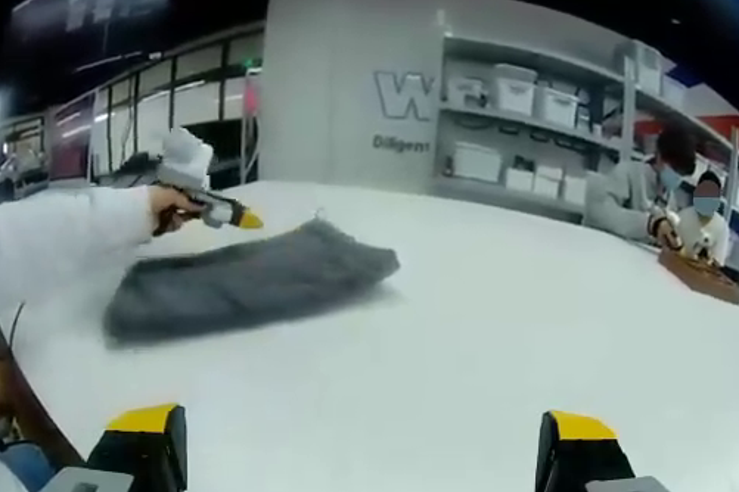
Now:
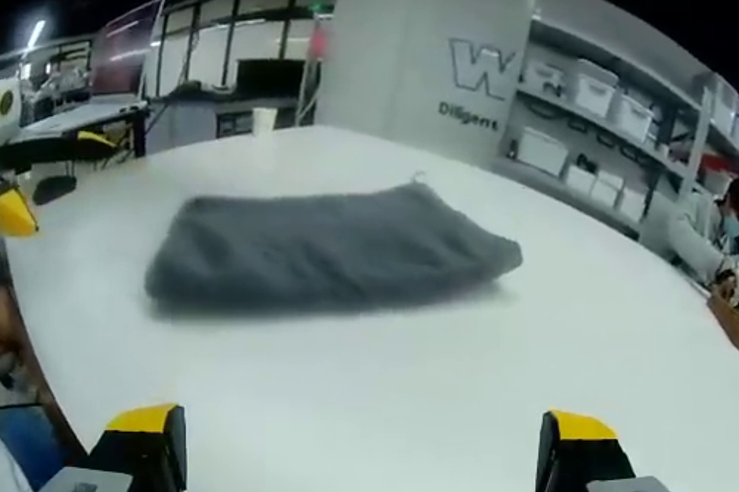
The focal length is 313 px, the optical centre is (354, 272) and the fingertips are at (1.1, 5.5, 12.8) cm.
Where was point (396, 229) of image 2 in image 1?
[293, 260]
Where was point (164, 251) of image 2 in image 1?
[118, 302]
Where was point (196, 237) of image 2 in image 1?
[143, 290]
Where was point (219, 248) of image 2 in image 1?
[161, 295]
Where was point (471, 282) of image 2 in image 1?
[346, 291]
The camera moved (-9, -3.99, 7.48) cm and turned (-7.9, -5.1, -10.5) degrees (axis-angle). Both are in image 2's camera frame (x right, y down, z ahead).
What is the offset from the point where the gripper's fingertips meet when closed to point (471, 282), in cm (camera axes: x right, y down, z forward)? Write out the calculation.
In image 1: (346, 291)
Lens distortion: small
Corrected for the turn = (346, 291) rotated by (7.9, 5.1, 10.5) degrees = (374, 249)
Parallax in x = 374 - 471 = -97 px
Pixels from centre = 374 - 354 = 20 px
Depth = (focal length * move right - pixels from centre * move ahead) / parallax = (313 * (-9) - 20 * 7.48) / (-97) = (-2817 - 149.6) / (-97) = -2966.6 / (-97) = 30.6 cm
Right of the camera: about 12.0 cm
Down from the camera: about 1.0 cm
From the fingertips = (right, down, depth) - fingertips = (12.0, 1.0, 30.6) - (1.1, 5.5, 12.8) = (10.9, -4.5, 17.8) cm
Between the fingers? no
